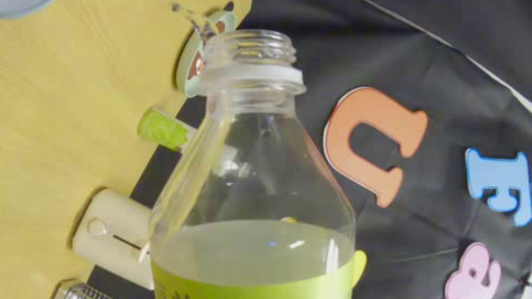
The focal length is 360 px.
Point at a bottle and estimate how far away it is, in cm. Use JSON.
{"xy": [252, 213], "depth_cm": 8.9}
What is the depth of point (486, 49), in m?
0.90
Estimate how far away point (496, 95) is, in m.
1.03
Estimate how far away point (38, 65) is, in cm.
29.3
